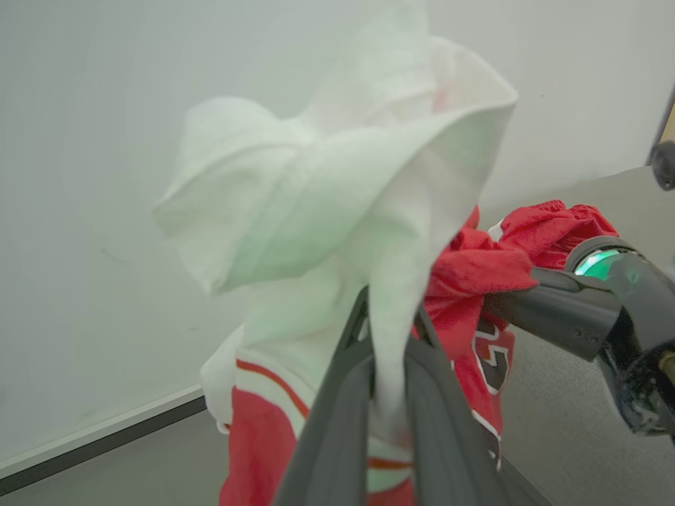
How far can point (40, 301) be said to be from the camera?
0.52 m

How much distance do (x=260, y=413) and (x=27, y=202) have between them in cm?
51.4

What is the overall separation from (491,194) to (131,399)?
0.91 meters

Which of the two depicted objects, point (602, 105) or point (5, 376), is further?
point (602, 105)

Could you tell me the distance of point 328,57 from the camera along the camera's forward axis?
0.57m

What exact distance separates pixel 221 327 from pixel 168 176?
0.983 feet

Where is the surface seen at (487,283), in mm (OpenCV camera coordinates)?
(58, 12, 126)

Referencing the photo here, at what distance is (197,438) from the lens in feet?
2.24

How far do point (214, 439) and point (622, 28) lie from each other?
142.5 cm

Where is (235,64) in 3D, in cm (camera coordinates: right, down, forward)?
(-14.3, -27.0, 51.5)

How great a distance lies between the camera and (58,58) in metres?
0.43

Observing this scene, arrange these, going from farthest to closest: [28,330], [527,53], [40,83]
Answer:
[527,53] > [28,330] > [40,83]

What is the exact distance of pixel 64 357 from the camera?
0.56m

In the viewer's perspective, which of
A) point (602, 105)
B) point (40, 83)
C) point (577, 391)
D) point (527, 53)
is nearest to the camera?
point (577, 391)

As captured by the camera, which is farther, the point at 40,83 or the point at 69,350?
the point at 69,350

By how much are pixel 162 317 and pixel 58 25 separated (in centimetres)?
42.2

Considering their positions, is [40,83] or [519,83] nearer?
[40,83]

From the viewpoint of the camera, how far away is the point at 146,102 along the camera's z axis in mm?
485

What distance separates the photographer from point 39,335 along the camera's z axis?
0.53m

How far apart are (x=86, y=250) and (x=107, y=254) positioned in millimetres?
25

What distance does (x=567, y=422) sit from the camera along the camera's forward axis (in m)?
0.37

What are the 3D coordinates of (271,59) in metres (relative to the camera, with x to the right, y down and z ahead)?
(-0.097, -0.289, 0.533)

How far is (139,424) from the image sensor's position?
68.1cm
